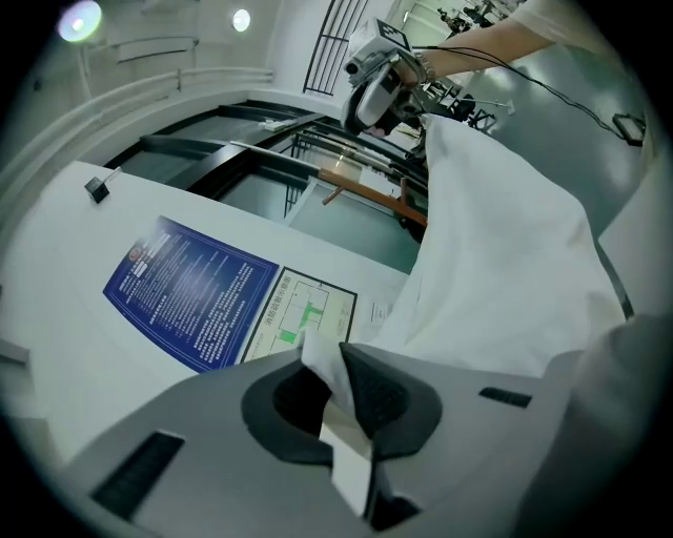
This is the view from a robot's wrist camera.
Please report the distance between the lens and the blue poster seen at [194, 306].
28.1 centimetres
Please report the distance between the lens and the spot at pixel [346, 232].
108.1 centimetres
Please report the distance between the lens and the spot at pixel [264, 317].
32.5 centimetres
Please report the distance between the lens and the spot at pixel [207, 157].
91.4 centimetres
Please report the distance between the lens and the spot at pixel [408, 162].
233.4 centimetres
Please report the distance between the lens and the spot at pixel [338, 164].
162.0 centimetres
